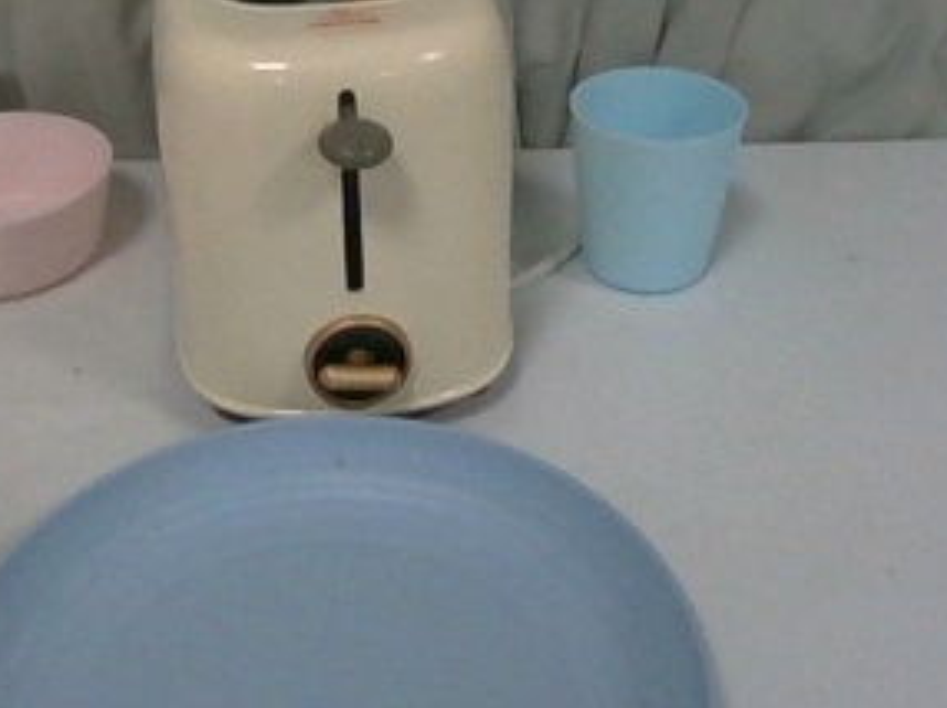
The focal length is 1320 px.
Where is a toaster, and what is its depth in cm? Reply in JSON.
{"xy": [336, 133], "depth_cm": 43.7}
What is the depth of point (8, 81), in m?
0.698
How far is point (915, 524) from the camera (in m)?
0.474
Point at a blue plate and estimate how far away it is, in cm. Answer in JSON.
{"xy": [342, 706], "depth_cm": 40.2}
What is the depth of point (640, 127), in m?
0.632
